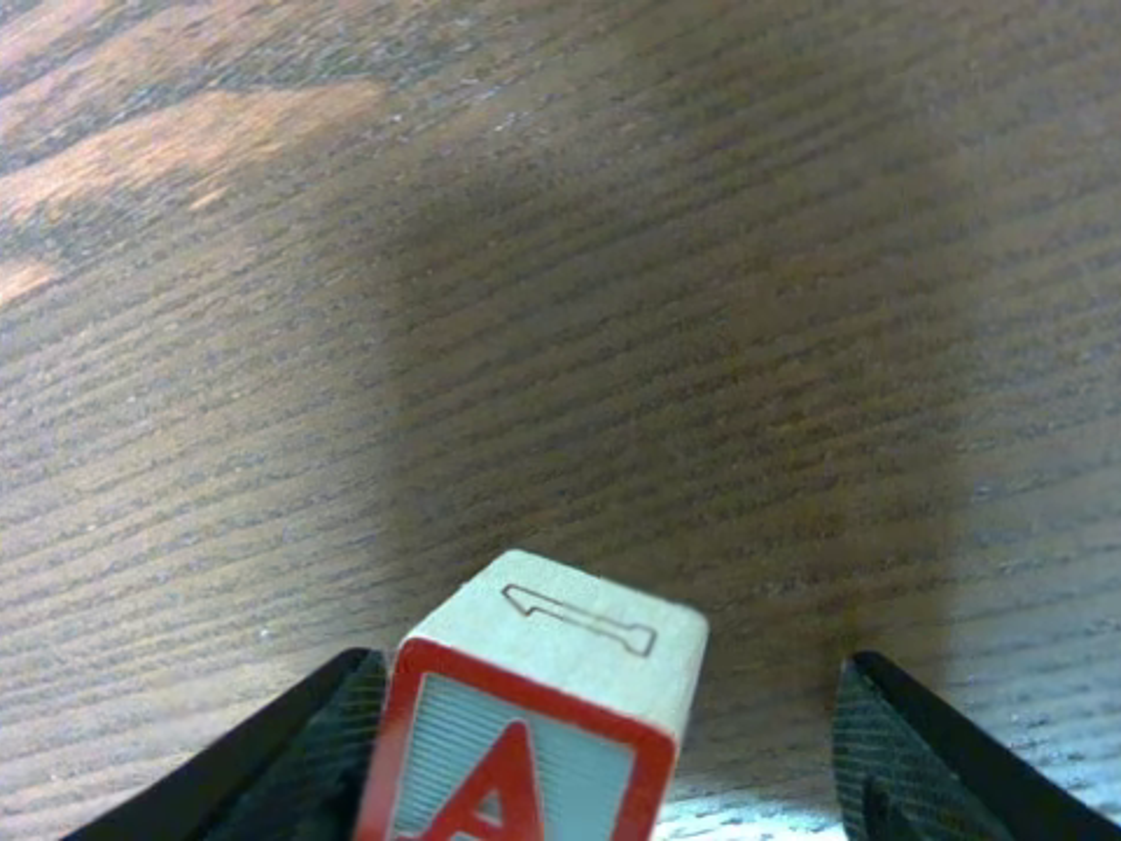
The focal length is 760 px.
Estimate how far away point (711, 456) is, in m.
0.10
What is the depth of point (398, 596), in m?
0.11
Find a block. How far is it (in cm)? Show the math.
Location: (545, 669)
Edges: (391, 684), (675, 751)
Size in pixels = sqrt((675 - 391)^2 + (751 - 684)^2) = 292 px
Real size: about 2.9 cm
Depth = focal length * real size / size in pixels = 760 * 2.9 / 292 = 7.5 cm
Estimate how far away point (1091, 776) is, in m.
0.09
